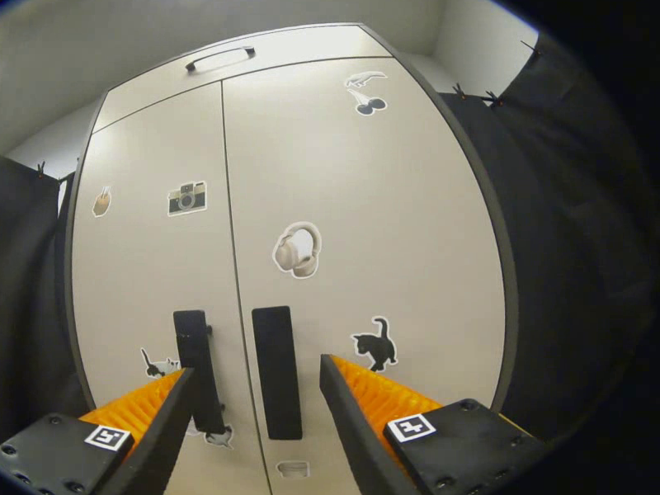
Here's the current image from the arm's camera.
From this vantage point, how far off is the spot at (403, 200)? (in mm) ~246 millimetres
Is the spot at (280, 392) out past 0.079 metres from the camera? Yes
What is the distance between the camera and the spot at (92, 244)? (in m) ~0.24 metres
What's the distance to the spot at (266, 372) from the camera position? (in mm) ~195 millimetres
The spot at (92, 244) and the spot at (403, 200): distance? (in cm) ~37 centimetres
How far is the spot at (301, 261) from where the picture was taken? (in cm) ~24 centimetres
